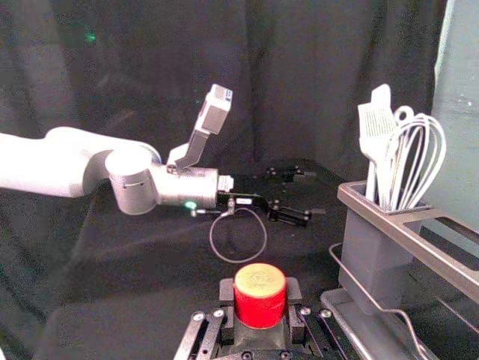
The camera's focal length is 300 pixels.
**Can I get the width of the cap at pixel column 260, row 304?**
24 mm

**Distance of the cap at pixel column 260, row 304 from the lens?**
128 mm

